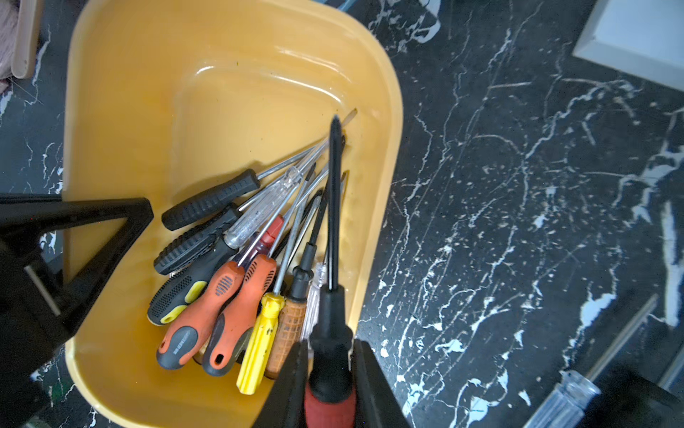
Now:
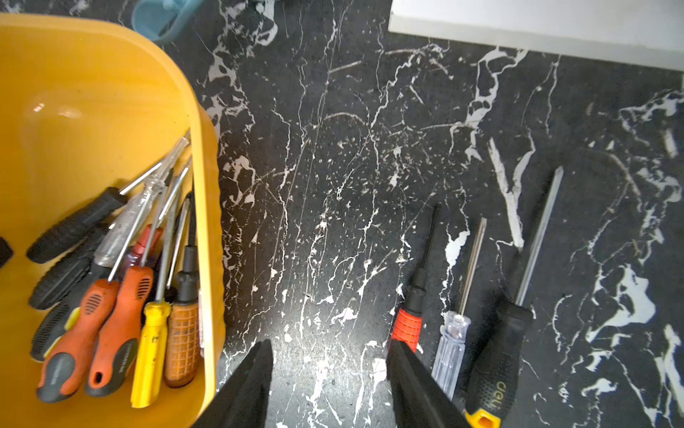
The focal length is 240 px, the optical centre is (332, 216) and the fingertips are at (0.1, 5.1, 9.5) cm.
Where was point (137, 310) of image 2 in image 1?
[259, 299]
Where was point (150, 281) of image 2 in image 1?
[273, 274]
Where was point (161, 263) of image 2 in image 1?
[281, 256]
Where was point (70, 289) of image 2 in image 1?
[191, 261]
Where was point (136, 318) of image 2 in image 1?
[256, 307]
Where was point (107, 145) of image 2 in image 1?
[248, 122]
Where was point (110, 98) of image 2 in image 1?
[265, 77]
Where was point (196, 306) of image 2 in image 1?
[305, 305]
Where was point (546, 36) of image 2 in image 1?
out of view
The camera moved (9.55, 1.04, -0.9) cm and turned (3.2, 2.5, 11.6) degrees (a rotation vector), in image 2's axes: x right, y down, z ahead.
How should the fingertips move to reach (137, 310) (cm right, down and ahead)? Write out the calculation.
Same point in image 1: (259, 299)
Lens distortion: small
With the camera's turn undone = (259, 299) rotated by (-3.2, -2.5, -11.6) degrees = (266, 330)
Disparity in x = 266 − 137 = 129 px
Pixels from centre = 266 − 332 = -66 px
Depth = (focal length × move right − pixels from centre × move ahead) ÷ disparity = (240 × 9.55 − (-66) × (-0.9)) ÷ 129 = (2292 − 59.4) ÷ 129 = 2232.6 ÷ 129 = 17.3 cm
Right of the camera ≈ -14.1 cm
Down from the camera ≈ 6.3 cm
From the fingertips = (right, down, depth) − fingertips = (-14.1, 6.3, 17.3) − (0.1, 5.1, 9.5) = (-14.2, 1.2, 7.8) cm
Between the fingers? no
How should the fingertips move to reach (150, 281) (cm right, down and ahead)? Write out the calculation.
Same point in image 1: (273, 274)
Lens distortion: small
With the camera's turn undone = (273, 274) rotated by (-3.2, -2.5, -11.6) degrees = (275, 301)
Disparity in x = 275 − 150 = 125 px
Pixels from centre = 275 − 332 = -57 px
Depth = (focal length × move right − pixels from centre × move ahead) ÷ disparity = (240 × 9.55 − (-57) × (-0.9)) ÷ 125 = (2292 − 51.3) ÷ 125 = 2240.7 ÷ 125 = 17.9 cm
Right of the camera ≈ -13.6 cm
Down from the camera ≈ 4.5 cm
From the fingertips = (right, down, depth) − fingertips = (-13.6, 4.5, 17.9) − (0.1, 5.1, 9.5) = (-13.7, -0.6, 8.4) cm
Between the fingers? no
